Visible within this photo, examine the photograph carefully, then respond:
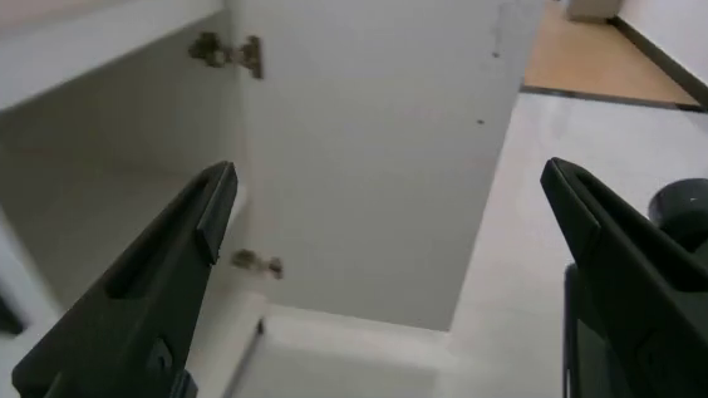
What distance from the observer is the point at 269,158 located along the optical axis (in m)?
0.667

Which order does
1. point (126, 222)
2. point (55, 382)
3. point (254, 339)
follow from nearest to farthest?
point (55, 382) < point (126, 222) < point (254, 339)

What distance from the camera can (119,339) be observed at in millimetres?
70

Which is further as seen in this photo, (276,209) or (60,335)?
(276,209)

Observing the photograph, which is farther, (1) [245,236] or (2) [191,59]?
(1) [245,236]

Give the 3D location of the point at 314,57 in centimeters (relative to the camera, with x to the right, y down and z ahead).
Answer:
(-5.5, -19.7, 57.5)

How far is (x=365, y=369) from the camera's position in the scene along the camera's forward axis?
35.38 inches

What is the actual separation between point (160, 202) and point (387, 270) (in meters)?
0.422

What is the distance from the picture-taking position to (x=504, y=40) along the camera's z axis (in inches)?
21.96

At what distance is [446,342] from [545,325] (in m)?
0.261

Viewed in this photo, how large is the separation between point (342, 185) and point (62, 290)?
41.1 centimetres

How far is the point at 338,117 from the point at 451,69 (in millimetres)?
178

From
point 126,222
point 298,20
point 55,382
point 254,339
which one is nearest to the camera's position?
point 55,382

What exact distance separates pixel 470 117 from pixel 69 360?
615 mm

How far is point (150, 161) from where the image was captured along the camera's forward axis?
0.692m

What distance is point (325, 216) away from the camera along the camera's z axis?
0.731 m

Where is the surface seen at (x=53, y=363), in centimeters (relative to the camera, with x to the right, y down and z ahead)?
(-4.8, 2.6, 6.7)

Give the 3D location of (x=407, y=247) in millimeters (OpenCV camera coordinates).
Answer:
(99, 92, 767)

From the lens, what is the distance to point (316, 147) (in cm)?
65.3

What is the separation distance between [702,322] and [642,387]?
0.85 inches

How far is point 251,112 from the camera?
0.623 m

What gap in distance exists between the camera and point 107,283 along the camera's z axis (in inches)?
3.27

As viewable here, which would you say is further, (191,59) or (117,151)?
(117,151)
